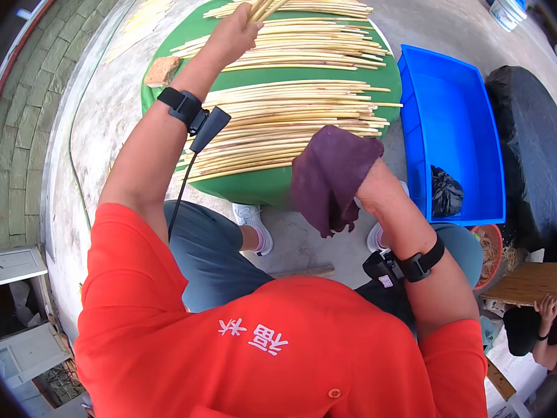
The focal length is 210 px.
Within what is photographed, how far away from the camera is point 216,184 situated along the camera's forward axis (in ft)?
1.825

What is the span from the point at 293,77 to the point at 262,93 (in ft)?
0.341

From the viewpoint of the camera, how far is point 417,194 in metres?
0.613

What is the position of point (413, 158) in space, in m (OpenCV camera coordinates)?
(0.462, -0.172, 0.613)

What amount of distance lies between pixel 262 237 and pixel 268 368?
20.71 inches

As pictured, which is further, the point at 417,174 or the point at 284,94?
the point at 417,174

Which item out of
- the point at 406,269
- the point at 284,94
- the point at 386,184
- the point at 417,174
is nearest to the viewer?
the point at 386,184

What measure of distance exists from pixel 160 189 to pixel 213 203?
0.547m

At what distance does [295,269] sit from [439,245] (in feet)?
1.896

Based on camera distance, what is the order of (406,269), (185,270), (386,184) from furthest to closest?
(185,270) → (406,269) → (386,184)

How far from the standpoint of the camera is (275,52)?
50.6 centimetres

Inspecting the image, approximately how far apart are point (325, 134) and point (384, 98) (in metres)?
0.428

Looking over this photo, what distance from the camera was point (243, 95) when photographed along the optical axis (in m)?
0.520

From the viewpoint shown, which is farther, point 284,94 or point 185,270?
point 284,94

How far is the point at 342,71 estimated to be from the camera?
19.57 inches

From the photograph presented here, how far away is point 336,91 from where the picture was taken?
491mm

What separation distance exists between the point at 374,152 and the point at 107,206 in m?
0.296

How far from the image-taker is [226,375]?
0.139 metres

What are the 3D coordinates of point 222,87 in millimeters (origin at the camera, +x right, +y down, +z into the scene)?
(-166, -357, 540)

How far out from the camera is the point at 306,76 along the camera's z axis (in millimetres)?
512

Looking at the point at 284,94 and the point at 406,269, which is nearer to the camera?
the point at 406,269

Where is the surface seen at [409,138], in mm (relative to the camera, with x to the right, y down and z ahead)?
(464, -249, 624)

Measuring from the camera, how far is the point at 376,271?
0.823 ft
